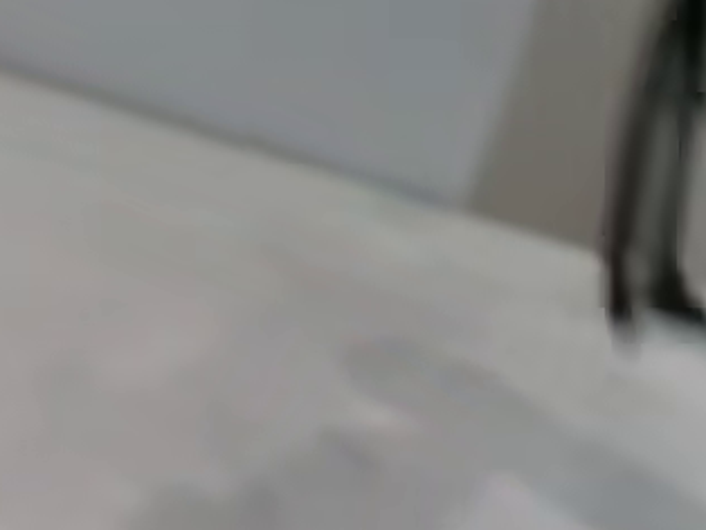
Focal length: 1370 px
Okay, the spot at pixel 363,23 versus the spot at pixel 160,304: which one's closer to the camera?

spot at pixel 160,304

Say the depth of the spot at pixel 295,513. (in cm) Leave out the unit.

45.9

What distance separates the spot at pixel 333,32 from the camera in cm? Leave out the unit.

72.5

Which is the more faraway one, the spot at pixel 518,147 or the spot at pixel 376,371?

spot at pixel 518,147

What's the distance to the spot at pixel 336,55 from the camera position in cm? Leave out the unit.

73.0

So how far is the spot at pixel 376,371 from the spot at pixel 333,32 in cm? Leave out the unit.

23.5

